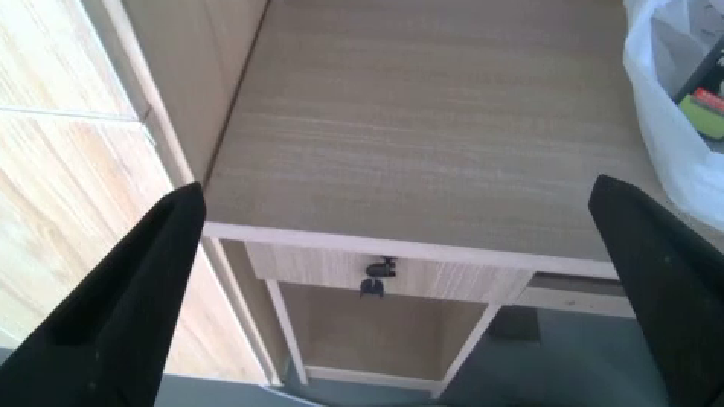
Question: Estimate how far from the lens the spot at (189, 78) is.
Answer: 39.8cm

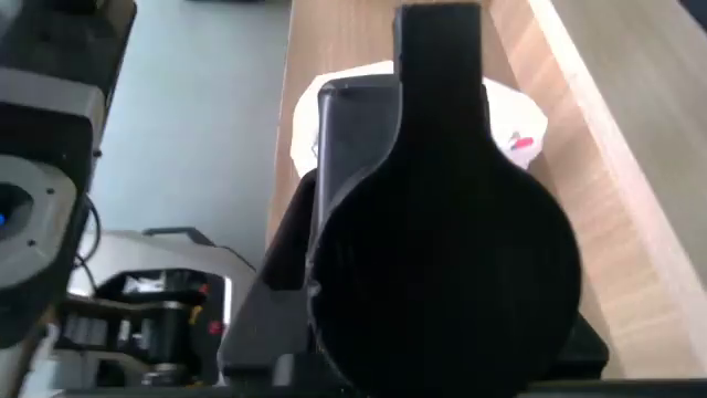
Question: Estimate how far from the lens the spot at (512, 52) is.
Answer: 76.0cm

